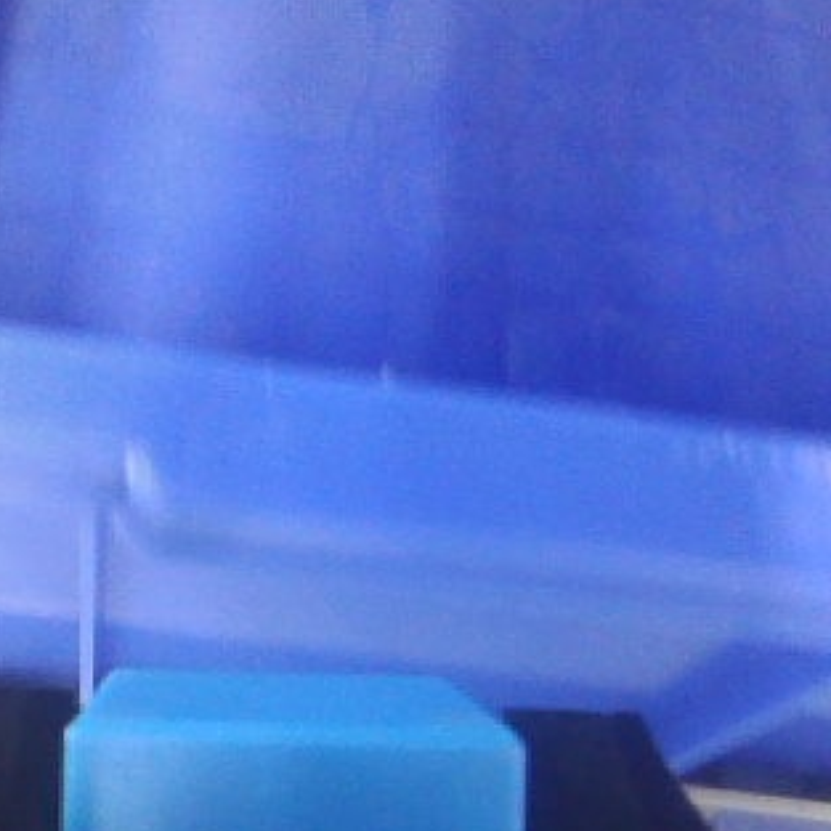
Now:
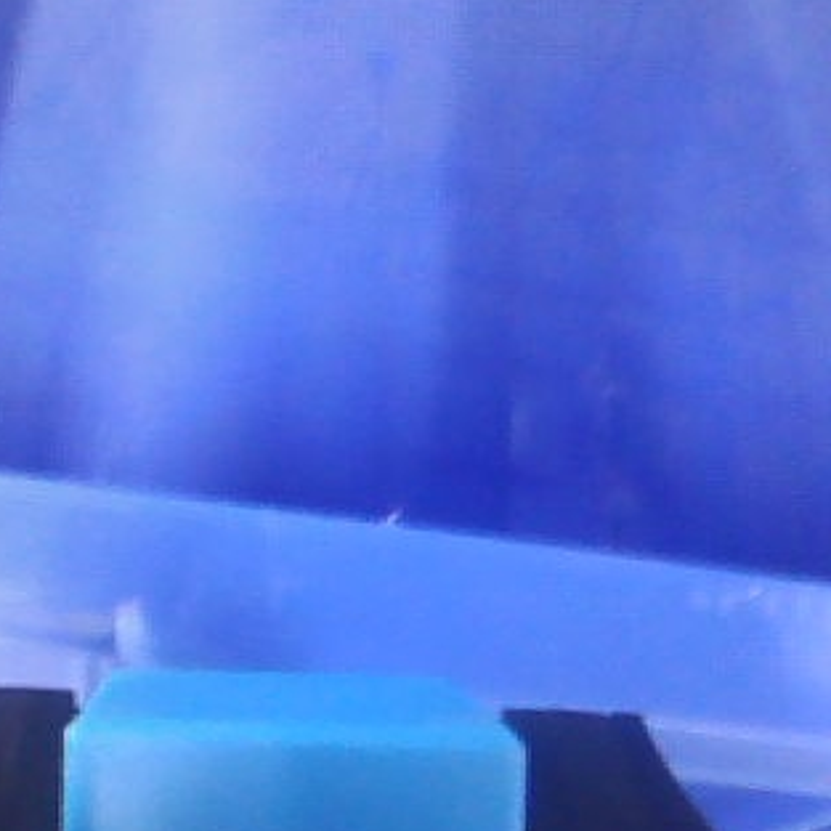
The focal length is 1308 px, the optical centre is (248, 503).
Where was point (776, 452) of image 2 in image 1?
[767, 378]
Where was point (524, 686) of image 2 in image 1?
[512, 531]
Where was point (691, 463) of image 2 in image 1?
[684, 388]
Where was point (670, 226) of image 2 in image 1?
[664, 159]
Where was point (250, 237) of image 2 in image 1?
[252, 169]
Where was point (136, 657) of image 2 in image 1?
[145, 502]
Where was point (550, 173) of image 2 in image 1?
[547, 107]
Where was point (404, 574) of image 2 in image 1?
[399, 429]
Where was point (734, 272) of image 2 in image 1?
[727, 203]
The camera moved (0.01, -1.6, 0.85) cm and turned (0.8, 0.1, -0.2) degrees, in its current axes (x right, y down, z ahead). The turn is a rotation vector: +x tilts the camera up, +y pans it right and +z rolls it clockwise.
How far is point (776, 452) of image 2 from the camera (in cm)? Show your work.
In image 1: (767, 378)
Lens distortion: small
With the camera's turn undone = (767, 378) rotated by (-0.8, -0.1, 0.2) degrees = (764, 398)
Shift in y = 398 - 452 = -54 px
Pixels from centre = 398 - 503 = -105 px
Depth = (focal length * move down - pixels from centre * move ahead) / shift = (1308 * (-1.6) - (-105) * 0.85) / (-54) = (-2092.8 - (-89.25)) / (-54) = -2003.55 / (-54) = 37.1 cm
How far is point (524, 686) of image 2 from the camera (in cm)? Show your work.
In image 1: (512, 531)
Lens distortion: small
With the camera's turn undone = (512, 531) rotated by (-0.8, -0.1, 0.2) degrees = (510, 550)
Shift in y = 550 - 686 = -136 px
Pixels from centre = 550 - 503 = 47 px
Depth = (focal length * move down - pixels from centre * move ahead) / shift = (1308 * (-1.6) - 47 * 0.85) / (-136) = (-2092.8 - 39.95) / (-136) = -2132.75 / (-136) = 15.7 cm
